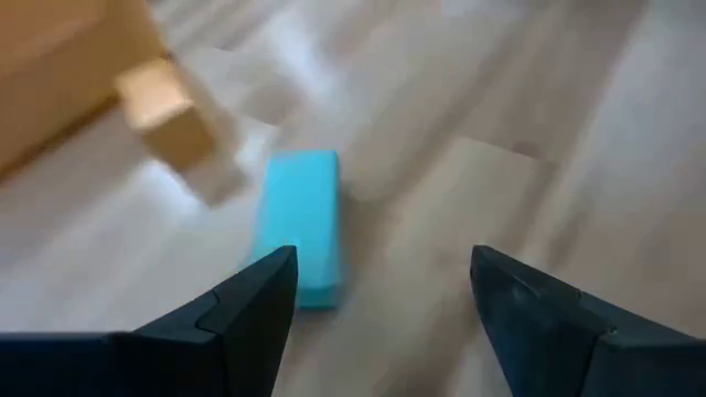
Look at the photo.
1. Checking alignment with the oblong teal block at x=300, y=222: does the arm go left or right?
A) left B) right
A
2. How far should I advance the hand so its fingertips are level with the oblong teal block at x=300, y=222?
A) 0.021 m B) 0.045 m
A
